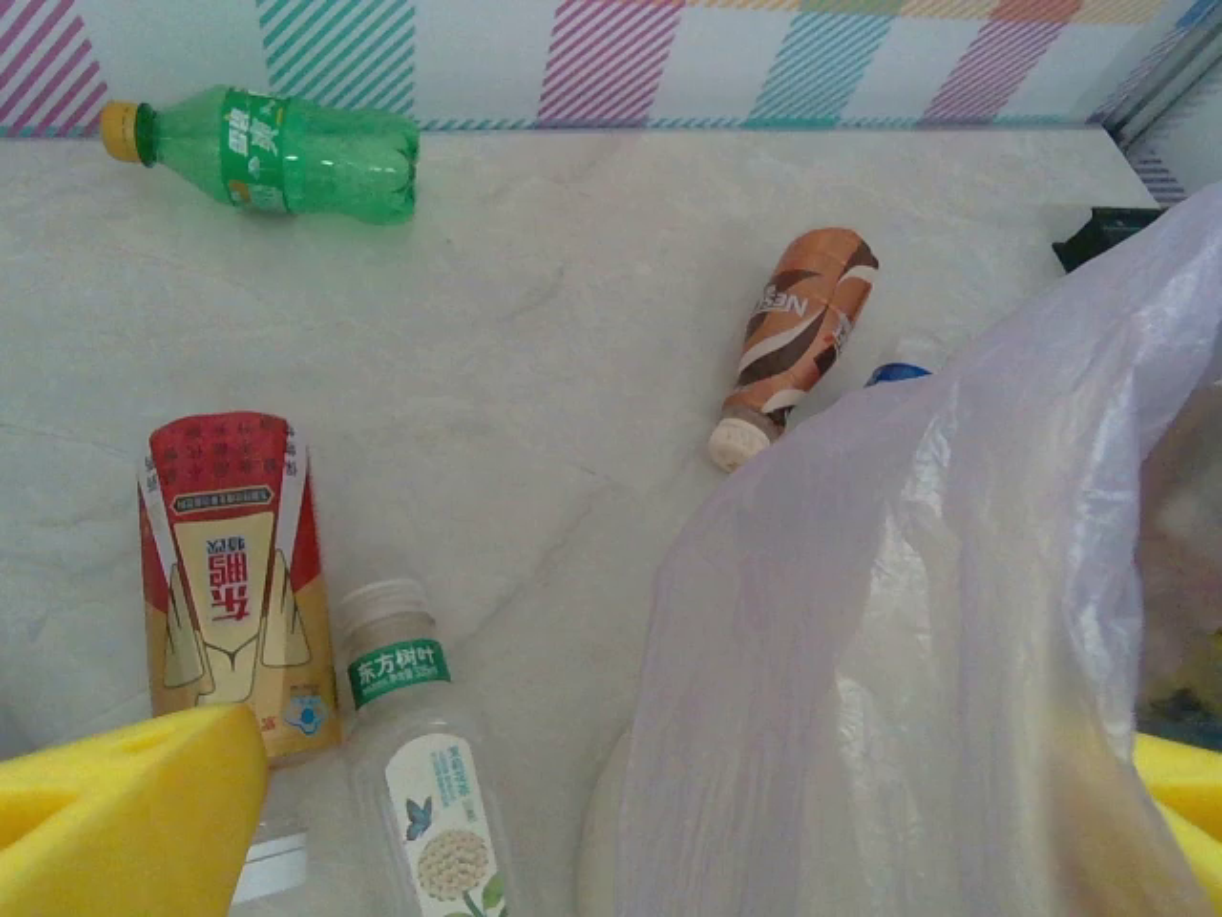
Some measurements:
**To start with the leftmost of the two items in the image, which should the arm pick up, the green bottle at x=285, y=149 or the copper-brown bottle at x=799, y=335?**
The green bottle

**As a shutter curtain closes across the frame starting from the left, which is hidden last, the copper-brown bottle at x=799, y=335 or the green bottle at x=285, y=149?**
The copper-brown bottle

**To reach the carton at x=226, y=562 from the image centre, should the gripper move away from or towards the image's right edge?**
Away from

